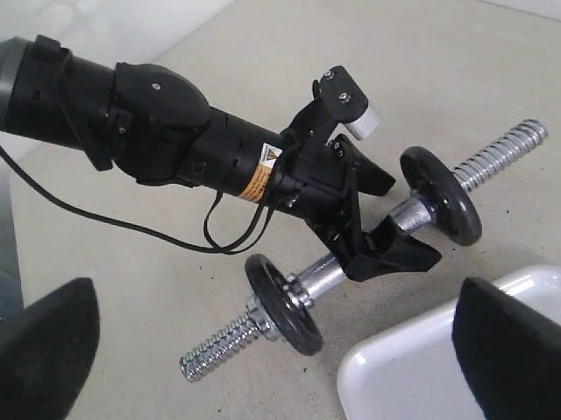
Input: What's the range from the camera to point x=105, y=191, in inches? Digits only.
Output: 25.9
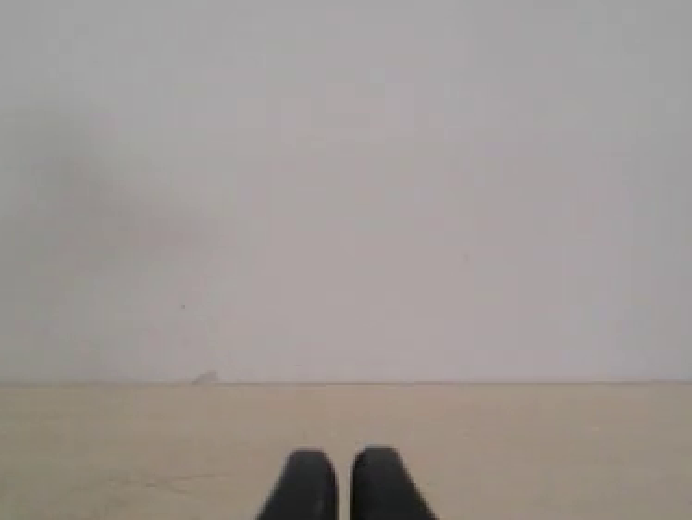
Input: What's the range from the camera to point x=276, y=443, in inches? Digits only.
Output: 26.4
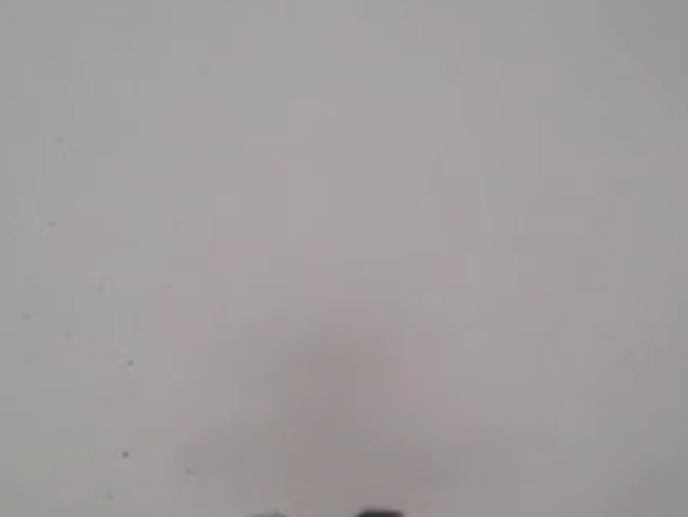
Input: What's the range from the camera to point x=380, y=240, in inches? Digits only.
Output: 24.2
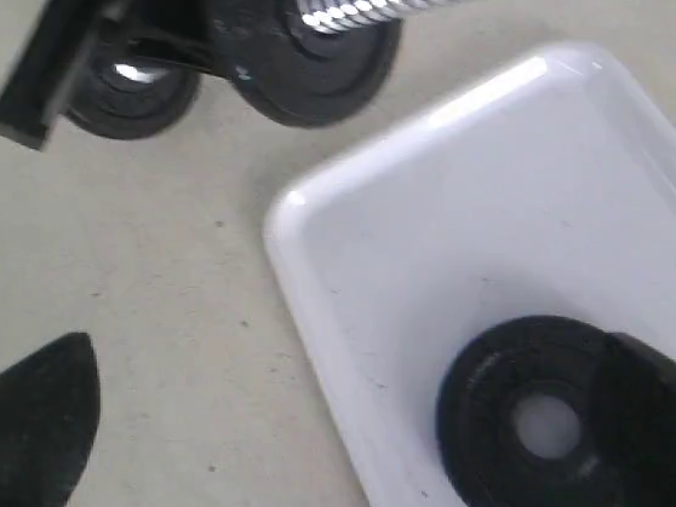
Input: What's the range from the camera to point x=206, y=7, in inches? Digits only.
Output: 7.5
